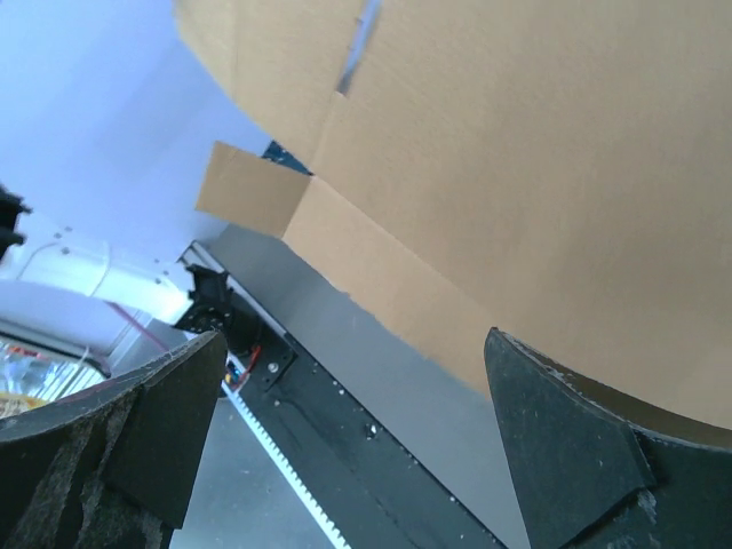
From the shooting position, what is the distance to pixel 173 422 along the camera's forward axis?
0.354 feet

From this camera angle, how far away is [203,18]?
245 mm

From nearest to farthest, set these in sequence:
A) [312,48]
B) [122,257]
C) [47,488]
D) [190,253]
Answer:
[47,488] < [312,48] < [122,257] < [190,253]

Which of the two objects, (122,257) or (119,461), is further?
(122,257)

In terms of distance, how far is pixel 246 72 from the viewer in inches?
9.64

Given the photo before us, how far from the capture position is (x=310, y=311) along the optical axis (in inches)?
25.83

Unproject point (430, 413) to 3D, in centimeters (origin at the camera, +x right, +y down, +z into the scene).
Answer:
(7.2, 15.0, 49.8)

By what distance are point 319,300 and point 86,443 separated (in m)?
0.584

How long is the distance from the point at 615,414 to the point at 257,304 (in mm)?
676

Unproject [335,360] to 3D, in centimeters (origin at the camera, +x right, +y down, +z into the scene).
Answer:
(-4.0, 10.9, 59.6)

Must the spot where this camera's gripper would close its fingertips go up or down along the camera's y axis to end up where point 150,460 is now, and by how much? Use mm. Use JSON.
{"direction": "down", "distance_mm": 19}

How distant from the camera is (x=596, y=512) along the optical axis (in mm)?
80

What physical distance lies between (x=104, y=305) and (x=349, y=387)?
0.547 metres

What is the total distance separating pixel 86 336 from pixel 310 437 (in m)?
0.541

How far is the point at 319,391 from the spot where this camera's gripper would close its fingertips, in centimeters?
45.8

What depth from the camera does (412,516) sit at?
1.500ft

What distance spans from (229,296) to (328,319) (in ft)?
0.462

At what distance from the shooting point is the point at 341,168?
24.1 centimetres

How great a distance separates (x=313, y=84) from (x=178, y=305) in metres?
0.414

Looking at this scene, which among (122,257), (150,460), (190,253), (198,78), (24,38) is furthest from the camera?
(190,253)

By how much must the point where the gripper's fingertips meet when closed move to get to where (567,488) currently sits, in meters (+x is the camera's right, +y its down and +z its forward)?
(0.045, 0.023, -0.058)

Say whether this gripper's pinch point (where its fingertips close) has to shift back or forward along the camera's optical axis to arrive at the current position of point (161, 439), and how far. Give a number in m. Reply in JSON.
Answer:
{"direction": "back", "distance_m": 0.047}

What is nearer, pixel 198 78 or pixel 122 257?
pixel 122 257

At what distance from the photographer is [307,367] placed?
612 mm

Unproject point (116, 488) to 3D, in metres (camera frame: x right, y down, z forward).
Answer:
(-0.047, 0.039, 0.083)

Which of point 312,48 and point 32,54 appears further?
point 32,54

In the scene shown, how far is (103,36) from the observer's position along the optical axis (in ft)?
2.174
